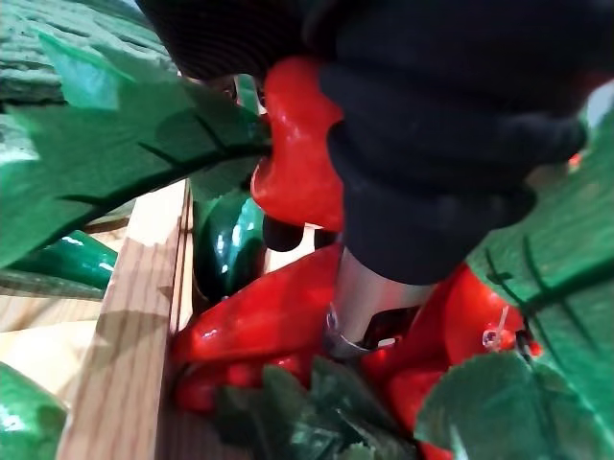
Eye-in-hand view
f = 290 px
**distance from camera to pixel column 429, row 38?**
4.3 cm

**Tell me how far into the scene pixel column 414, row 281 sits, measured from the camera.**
7.1 cm

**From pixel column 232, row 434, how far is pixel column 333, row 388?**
3.4 cm

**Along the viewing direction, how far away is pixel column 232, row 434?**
9.1 cm

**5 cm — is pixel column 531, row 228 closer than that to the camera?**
No

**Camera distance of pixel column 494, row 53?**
4.1 cm

